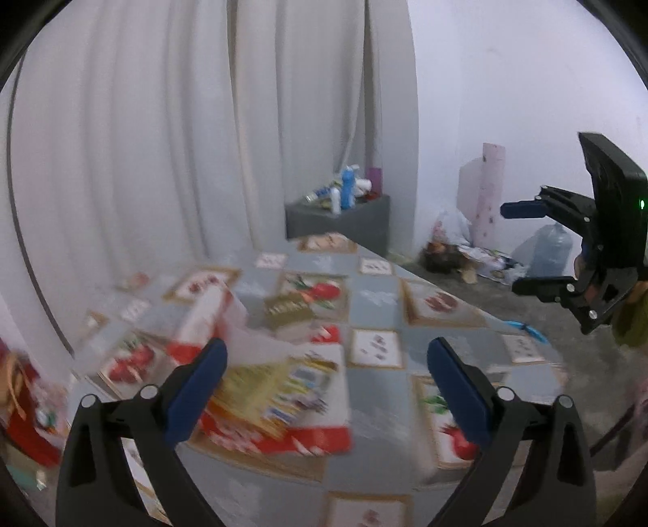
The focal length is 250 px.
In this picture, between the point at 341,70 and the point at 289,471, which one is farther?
the point at 341,70

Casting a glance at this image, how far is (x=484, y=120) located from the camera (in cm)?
114.0

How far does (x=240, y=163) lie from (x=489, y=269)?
1411 mm

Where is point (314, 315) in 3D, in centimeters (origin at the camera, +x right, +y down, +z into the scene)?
(-1.3, 5.7, 33.6)

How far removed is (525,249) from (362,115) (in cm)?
134.2

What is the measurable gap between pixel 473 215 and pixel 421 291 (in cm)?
146.5

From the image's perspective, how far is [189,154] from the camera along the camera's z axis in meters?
0.835

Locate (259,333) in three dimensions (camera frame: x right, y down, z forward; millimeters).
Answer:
(-81, 76, 302)

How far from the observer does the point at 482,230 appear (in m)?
1.354

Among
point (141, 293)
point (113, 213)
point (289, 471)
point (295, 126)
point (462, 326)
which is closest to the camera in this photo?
point (289, 471)

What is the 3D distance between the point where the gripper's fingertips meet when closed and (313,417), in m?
0.122

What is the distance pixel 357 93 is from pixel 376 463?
161.1 centimetres

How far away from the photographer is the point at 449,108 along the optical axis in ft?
3.870

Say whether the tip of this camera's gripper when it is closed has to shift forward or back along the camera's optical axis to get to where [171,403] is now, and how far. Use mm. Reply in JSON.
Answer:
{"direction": "back", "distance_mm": 69}

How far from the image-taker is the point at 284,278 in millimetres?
421

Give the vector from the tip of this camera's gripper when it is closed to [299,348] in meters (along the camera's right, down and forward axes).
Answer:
(-0.028, 0.053, 0.150)

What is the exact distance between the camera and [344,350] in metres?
0.278

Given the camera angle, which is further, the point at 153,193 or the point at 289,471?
the point at 153,193

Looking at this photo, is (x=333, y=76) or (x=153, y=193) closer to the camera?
(x=153, y=193)

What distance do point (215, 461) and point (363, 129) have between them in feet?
5.383

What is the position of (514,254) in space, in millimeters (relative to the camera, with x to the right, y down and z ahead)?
(1257, -120, 1294)

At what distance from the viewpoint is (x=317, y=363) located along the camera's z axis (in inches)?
9.75

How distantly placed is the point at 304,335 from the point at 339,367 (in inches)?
2.58

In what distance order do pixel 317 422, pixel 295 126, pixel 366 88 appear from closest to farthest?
pixel 317 422 → pixel 295 126 → pixel 366 88

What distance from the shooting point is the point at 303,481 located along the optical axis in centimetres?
14.6

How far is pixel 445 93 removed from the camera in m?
1.108

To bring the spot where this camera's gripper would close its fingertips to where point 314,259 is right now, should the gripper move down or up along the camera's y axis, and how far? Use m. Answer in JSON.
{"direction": "up", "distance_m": 0.061}
